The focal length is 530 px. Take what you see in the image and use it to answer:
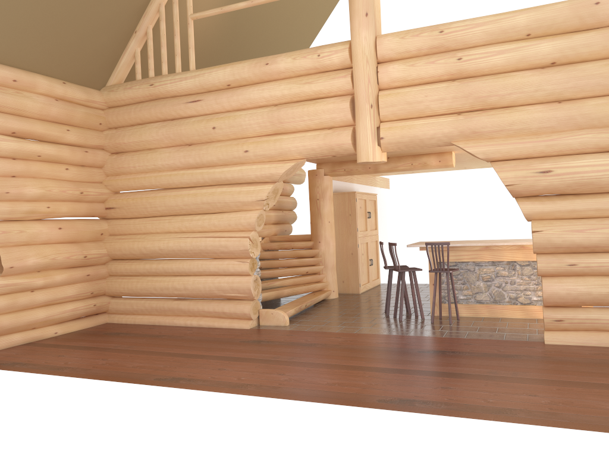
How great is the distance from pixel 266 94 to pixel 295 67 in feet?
2.10

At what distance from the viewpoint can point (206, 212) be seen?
9314 mm

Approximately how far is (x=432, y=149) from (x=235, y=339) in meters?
5.28

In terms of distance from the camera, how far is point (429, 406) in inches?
191

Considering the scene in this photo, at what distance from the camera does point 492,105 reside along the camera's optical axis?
23.9 ft

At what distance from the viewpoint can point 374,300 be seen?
1123 cm

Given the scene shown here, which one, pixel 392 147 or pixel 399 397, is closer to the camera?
pixel 399 397

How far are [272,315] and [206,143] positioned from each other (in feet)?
10.4

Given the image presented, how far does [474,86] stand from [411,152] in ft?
10.9

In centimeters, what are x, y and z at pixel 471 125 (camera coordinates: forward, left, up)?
(731, -231, 143)

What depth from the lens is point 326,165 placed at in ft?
38.5

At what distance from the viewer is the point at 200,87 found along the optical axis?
361 inches

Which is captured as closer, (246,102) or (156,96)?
(246,102)

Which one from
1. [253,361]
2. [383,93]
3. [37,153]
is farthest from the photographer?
[37,153]

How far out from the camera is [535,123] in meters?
7.00

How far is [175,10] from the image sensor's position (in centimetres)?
947

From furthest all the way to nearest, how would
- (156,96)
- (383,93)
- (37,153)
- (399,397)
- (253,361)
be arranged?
(156,96)
(37,153)
(383,93)
(253,361)
(399,397)

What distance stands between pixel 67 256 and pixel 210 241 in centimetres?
249

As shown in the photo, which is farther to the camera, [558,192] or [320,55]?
[320,55]

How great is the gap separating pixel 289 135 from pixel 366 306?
3987 millimetres

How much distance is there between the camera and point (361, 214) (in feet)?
42.0

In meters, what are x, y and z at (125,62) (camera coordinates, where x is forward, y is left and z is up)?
(9.89, 3.36, 3.11)

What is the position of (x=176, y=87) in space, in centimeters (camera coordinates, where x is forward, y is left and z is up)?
(933, 227, 249)
